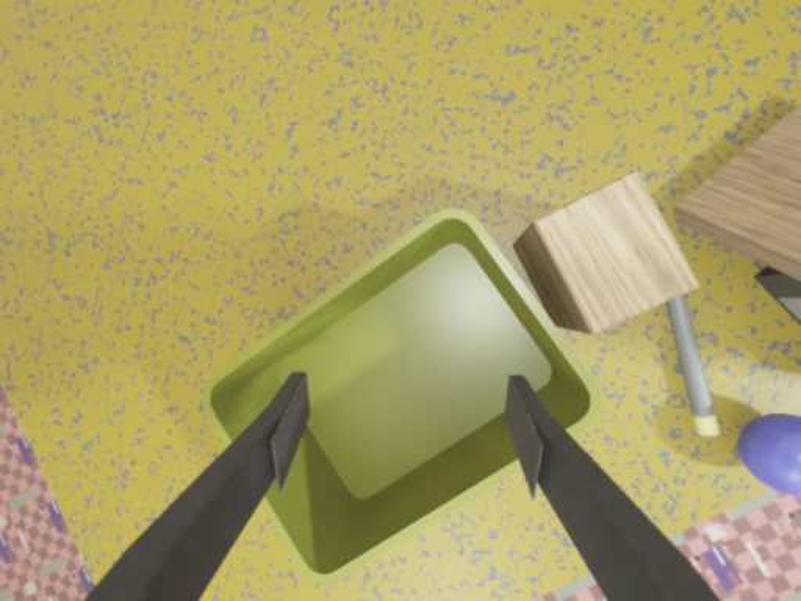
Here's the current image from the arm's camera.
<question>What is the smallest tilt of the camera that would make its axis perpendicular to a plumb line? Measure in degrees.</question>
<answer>81</answer>
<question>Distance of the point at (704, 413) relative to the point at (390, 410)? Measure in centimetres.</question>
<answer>17.7</answer>
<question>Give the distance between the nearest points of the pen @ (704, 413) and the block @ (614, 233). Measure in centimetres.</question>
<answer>1.7</answer>
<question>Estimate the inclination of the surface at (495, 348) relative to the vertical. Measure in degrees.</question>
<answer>90</answer>
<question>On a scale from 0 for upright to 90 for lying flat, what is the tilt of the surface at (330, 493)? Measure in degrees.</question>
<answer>0</answer>
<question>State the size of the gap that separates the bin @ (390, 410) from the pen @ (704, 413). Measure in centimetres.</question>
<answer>6.5</answer>
